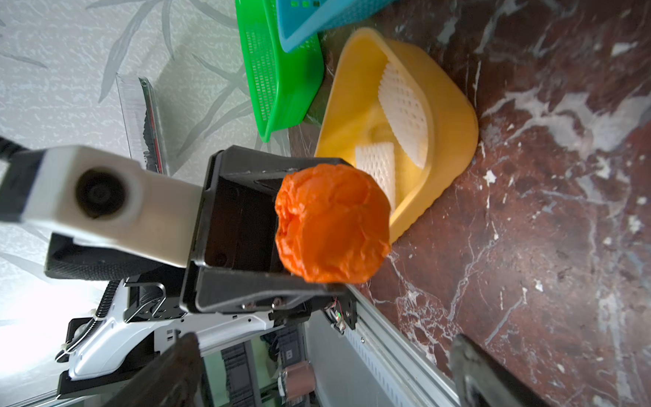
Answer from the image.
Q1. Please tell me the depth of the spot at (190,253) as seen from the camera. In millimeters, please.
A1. approx. 154 millimeters

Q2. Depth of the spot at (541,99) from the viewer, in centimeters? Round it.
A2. approx. 17 centimeters

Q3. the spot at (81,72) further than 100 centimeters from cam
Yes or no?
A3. no

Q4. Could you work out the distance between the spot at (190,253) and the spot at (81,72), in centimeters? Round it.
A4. approx. 71 centimeters

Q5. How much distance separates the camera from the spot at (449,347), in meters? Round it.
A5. approx. 0.28 meters

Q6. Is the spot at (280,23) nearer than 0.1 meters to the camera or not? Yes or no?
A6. no

